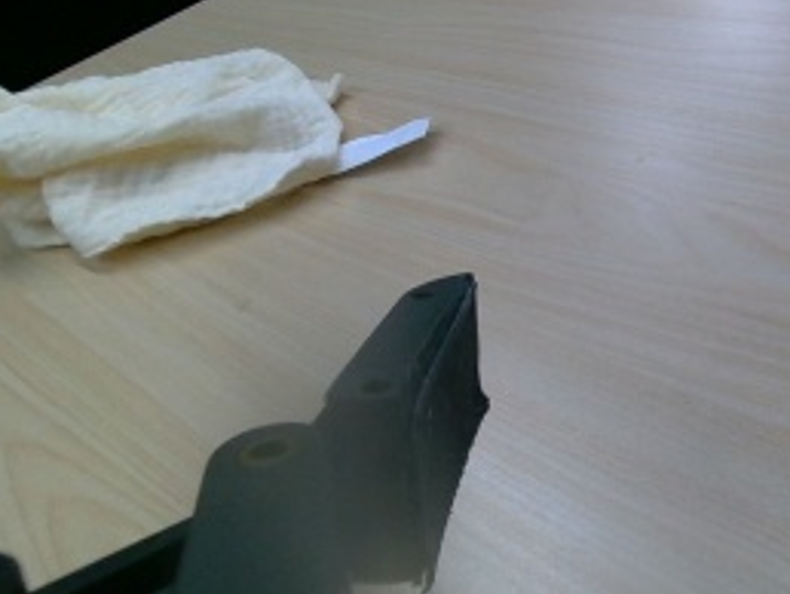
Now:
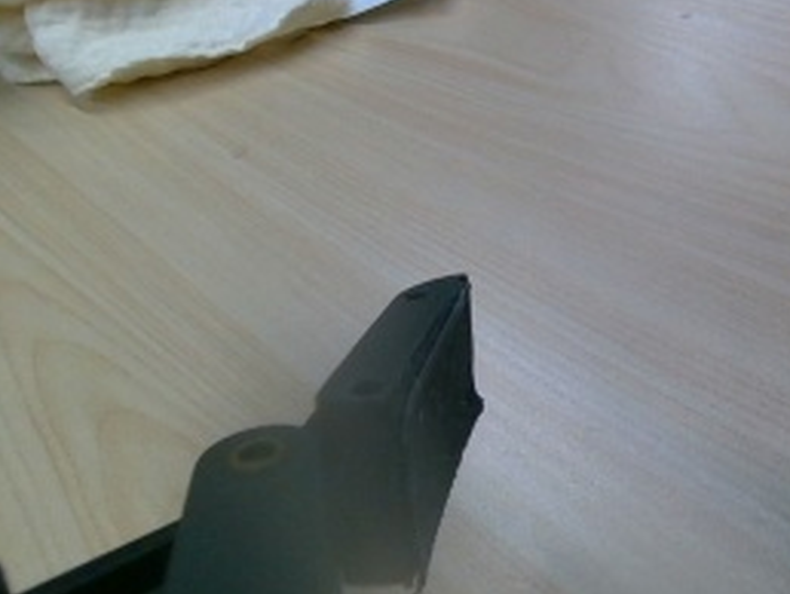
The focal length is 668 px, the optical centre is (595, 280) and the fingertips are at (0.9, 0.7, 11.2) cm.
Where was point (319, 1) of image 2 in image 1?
[312, 160]
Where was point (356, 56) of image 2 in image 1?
[347, 209]
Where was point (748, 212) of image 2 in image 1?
[703, 338]
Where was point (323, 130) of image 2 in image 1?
[318, 281]
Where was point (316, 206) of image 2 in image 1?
[315, 354]
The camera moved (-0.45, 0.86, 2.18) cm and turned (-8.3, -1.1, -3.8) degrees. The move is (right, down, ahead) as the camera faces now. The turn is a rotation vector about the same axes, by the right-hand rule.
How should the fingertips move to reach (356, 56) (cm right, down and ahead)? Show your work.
In image 1: (347, 209)
Lens distortion: small
With the camera's turn undone = (347, 209) rotated by (8.3, 1.1, 3.8) degrees = (363, 93)
Disparity in y = 93 − 56 = 37 px
Pixels from centre = 93 − 280 = -187 px
Depth = (focal length × move down − pixels from centre × move ahead) / disparity = (668 × 0.86 − (-187) × 2.18) / 37 = (574.48 − (-407.66)) / 37 = 982.14 / 37 = 26.5 cm
Right of the camera ≈ -9.6 cm
Down from the camera ≈ -9.0 cm
From the fingertips = (right, down, depth) − fingertips = (-9.6, -9.0, 26.5) − (0.9, 0.7, 11.2) = (-10.5, -9.7, 15.3) cm
Is that point where the fingertips would close? no
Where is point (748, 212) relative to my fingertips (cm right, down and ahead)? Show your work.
In image 1: (703, 338)
Lens distortion: small
With the camera's turn undone = (703, 338) rotated by (8.3, 1.1, 3.8) degrees = (715, 249)
Disparity in y = 249 − 212 = 37 px
Pixels from centre = 249 − 280 = -31 px
Depth = (focal length × move down − pixels from centre × move ahead) / disparity = (668 × 0.86 − (-31) × 2.18) / 37 = (574.48 − (-67.58)) / 37 = 642.06 / 37 = 17.4 cm
Right of the camera = (x − centre x) × depth / focal length = (748 − 595) × 17.4 / 668 = 4.0 cm
Down from the camera = (y − centre y) × depth / focal length = (212 − 280) × 17.4 / 668 = -1.8 cm
From the fingertips = (right, down, depth) − fingertips = (4.0, -1.8, 17.4) − (0.9, 0.7, 11.2) = (3.1, -2.5, 6.2) cm
Is that point where the fingertips would close? no
